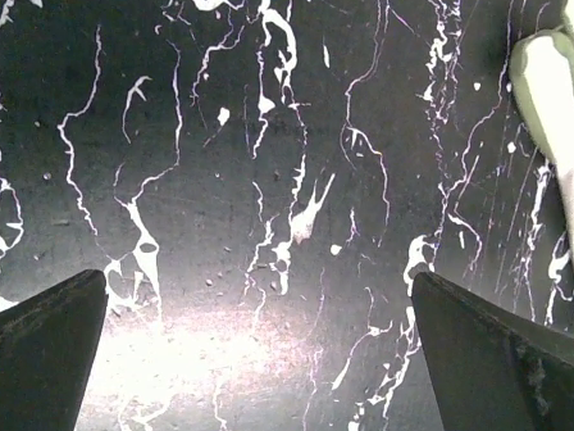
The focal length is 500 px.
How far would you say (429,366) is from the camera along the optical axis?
0.138m

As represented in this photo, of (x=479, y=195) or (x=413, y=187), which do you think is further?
(x=479, y=195)

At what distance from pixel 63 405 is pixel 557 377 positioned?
10.4 centimetres

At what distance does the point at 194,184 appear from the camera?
21.9 centimetres

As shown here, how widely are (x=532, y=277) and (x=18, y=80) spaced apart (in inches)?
12.79

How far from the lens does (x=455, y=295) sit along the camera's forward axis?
0.122 metres

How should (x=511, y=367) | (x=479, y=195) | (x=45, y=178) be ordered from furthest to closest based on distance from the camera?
(x=479, y=195), (x=45, y=178), (x=511, y=367)

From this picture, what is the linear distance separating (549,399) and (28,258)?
180mm

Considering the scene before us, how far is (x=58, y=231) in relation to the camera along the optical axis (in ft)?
0.638

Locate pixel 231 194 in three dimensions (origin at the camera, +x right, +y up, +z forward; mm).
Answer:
(-25, 10, 228)

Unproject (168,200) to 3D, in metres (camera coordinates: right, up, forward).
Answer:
(-0.051, 0.006, 0.214)

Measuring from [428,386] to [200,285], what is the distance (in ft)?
0.560

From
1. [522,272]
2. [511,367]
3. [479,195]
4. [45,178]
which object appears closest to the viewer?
[511,367]

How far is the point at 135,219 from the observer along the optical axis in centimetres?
20.9

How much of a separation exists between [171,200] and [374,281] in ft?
0.407

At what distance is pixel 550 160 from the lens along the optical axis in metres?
0.326

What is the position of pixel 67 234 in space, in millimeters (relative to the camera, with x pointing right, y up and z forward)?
(-88, -7, 196)

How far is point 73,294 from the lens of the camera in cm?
12.3

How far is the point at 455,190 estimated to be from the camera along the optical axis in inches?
11.65

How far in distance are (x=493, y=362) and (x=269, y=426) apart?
0.187 m

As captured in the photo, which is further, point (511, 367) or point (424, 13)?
point (424, 13)

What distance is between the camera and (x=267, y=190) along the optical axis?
0.237 m

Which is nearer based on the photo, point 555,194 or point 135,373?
point 135,373
